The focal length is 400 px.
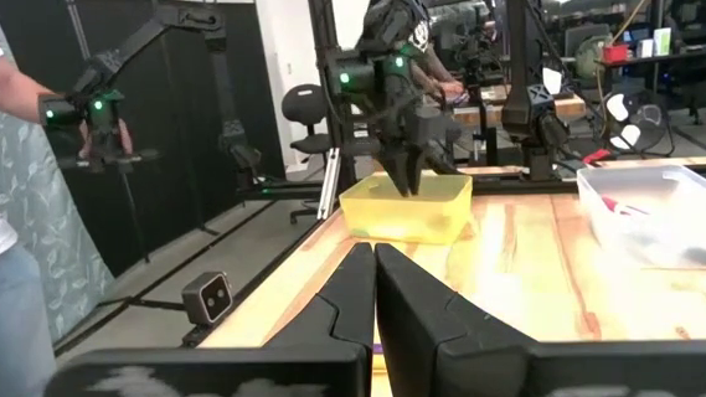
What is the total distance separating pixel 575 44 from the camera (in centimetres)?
359.7

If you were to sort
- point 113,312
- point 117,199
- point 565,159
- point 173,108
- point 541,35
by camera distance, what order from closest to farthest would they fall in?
point 541,35
point 565,159
point 113,312
point 117,199
point 173,108

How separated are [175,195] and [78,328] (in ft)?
3.344

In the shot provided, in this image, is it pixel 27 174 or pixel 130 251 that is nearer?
pixel 27 174

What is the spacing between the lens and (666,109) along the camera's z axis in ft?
11.710

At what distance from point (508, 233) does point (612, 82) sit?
3800 millimetres

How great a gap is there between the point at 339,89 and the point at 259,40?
326.8cm

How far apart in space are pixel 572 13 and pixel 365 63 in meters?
3.831

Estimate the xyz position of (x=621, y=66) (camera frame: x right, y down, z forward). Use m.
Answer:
(2.281, -1.125, 3.466)

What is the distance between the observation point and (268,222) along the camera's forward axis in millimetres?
2934

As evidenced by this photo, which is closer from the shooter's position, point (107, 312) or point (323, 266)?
point (323, 266)

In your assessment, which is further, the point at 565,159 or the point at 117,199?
the point at 117,199

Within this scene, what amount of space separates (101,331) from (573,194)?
82.12 inches

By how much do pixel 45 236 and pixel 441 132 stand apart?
198.0cm

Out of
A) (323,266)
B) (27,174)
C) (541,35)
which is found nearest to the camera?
(323,266)

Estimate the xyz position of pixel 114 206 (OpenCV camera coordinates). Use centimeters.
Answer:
(-138.5, 4.7, 229.9)

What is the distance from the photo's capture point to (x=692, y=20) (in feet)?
11.450

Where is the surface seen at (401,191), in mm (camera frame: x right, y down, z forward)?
(72, -10, 611)

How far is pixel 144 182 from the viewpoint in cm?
247.5

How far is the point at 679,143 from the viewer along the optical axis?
324.8 centimetres

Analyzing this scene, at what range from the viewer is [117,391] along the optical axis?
3.3cm

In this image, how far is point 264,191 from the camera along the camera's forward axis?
2.981 ft

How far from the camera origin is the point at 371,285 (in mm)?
80
